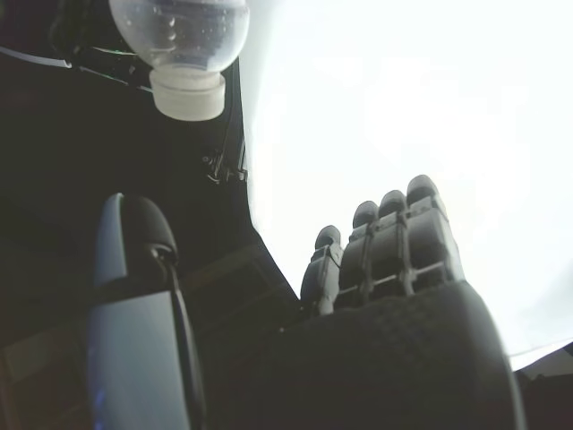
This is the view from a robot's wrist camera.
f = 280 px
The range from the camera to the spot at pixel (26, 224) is 54.6 centimetres.
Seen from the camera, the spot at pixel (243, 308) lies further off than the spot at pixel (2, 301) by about 158.5 centimetres.
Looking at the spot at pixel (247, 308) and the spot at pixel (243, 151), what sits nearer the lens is the spot at pixel (243, 151).
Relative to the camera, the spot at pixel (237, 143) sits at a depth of 48.3 centimetres.
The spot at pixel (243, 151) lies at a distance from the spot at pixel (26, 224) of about 47.9 centimetres.
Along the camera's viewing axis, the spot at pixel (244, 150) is 49.7 centimetres out.
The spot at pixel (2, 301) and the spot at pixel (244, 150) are 70.4 centimetres apart.
